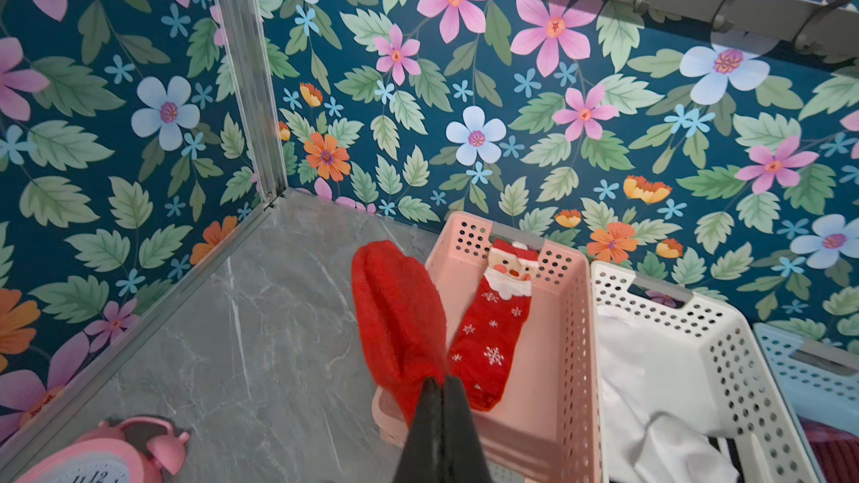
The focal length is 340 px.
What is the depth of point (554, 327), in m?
0.49
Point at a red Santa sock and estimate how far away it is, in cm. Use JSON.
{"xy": [489, 329], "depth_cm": 45.3}
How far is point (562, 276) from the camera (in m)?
0.52
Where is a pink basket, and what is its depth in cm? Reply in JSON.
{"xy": [539, 433], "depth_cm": 38.2}
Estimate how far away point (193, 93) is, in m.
0.45
